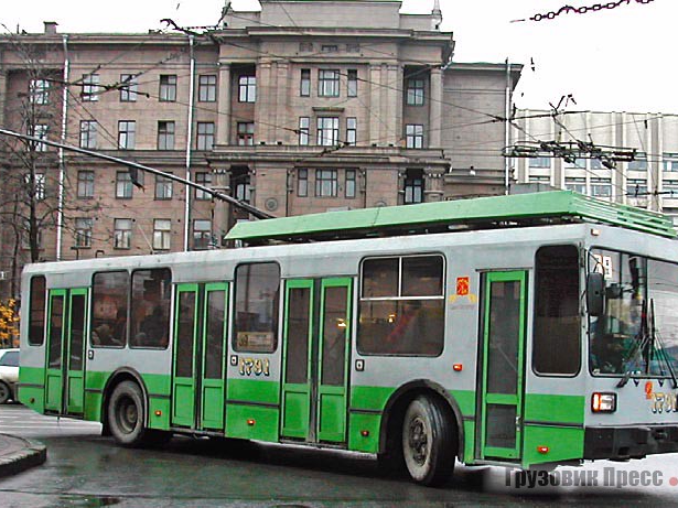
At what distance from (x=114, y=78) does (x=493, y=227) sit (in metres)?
56.1

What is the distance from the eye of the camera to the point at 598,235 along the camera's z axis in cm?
1097

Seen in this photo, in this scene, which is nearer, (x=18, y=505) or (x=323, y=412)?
(x=18, y=505)

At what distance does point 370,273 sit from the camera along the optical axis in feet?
42.2

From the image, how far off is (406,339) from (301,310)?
1.80 metres

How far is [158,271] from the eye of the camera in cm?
1608

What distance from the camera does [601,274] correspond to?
10873 millimetres

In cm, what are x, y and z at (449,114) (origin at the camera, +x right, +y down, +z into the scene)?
(690, -876, 6671)

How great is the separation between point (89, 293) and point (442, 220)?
7.05 m

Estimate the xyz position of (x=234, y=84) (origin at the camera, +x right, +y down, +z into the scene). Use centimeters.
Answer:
(-634, -1028, 6461)

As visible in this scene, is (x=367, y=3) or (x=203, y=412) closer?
(x=203, y=412)

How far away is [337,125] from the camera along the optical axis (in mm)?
61689

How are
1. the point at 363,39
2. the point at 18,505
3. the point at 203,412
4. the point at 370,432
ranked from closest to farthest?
the point at 18,505 < the point at 370,432 < the point at 203,412 < the point at 363,39

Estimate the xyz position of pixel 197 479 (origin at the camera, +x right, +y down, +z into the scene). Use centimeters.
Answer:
(-163, 262, 1236)

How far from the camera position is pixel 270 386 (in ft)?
45.5

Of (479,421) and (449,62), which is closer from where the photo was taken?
(479,421)

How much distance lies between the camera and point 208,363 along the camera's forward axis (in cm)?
1495

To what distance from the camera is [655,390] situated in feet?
36.9

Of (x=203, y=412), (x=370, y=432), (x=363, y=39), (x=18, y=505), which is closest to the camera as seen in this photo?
(x=18, y=505)

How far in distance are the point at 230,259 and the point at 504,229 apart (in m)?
4.63

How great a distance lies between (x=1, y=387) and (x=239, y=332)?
46.3 feet

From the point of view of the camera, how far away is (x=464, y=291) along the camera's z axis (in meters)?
11.8

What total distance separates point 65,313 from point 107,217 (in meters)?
48.6
